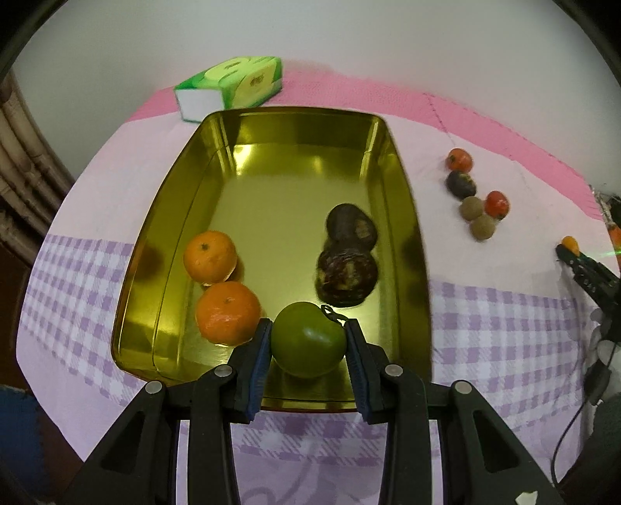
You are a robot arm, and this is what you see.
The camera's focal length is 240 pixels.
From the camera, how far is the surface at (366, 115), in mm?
about 193 millimetres
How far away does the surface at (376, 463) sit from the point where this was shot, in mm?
about 114 millimetres
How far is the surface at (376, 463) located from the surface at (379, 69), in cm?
about 54.5 centimetres
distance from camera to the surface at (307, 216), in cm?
about 19.3 centimetres
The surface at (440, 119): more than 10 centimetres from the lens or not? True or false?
true
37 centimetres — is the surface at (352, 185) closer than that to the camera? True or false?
true
